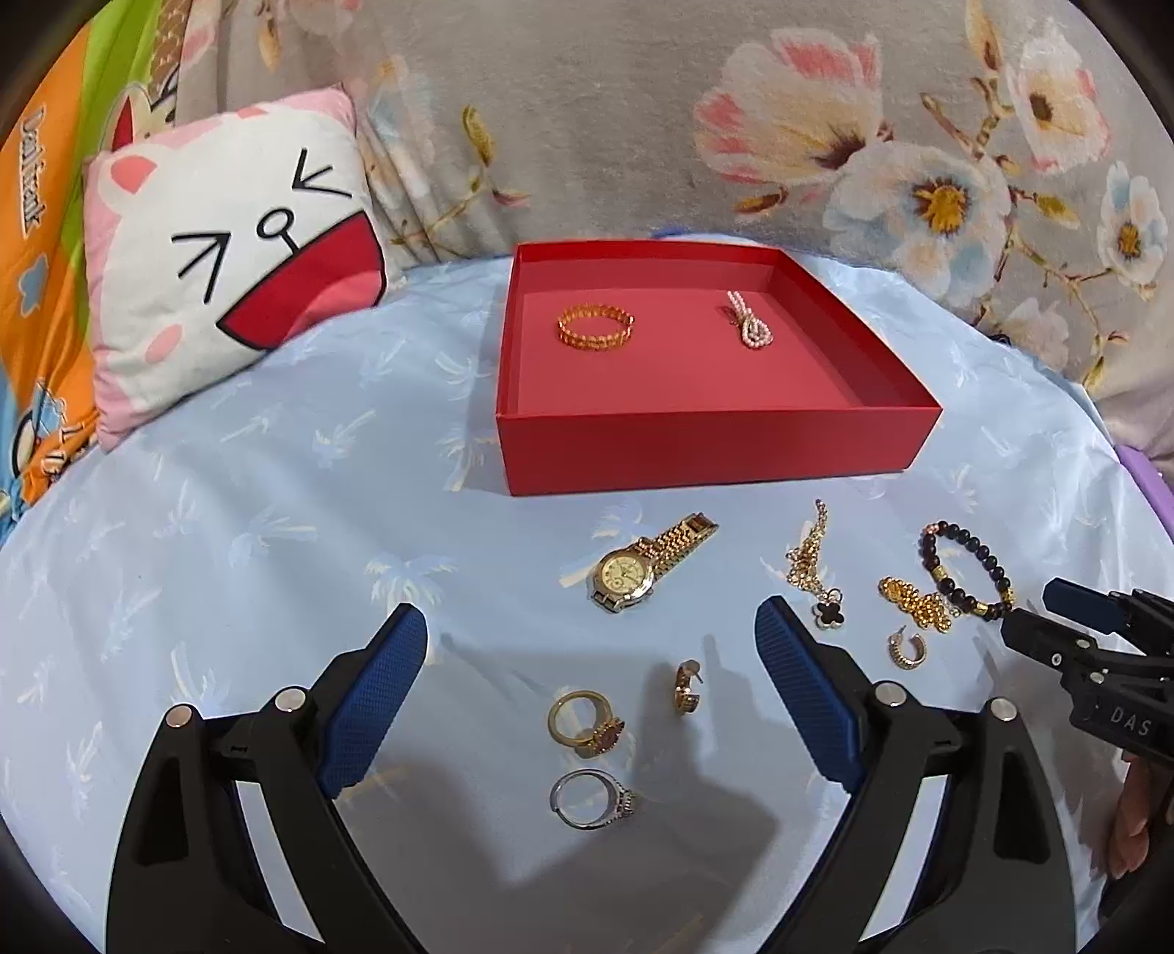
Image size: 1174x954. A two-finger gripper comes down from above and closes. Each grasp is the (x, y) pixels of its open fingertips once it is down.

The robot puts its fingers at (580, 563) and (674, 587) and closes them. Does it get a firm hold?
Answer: Yes

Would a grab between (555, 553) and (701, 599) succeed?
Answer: Yes

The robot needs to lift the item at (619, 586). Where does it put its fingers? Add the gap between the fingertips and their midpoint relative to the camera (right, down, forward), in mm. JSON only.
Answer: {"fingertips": [[574, 560], [680, 592]], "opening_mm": 45, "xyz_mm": [15, 39, 175]}

